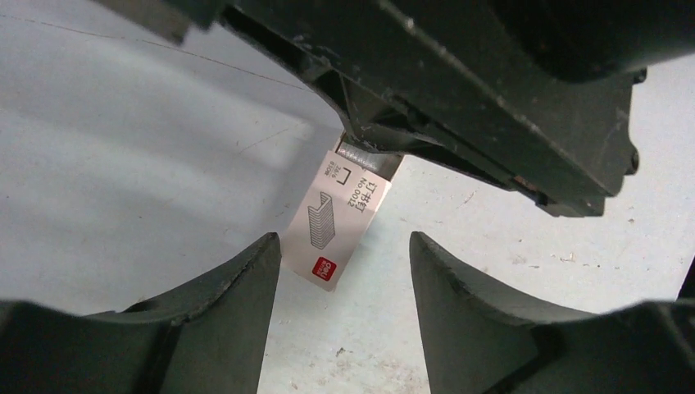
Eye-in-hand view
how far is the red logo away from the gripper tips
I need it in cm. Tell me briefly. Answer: Around 1.5 centimetres to the red logo.
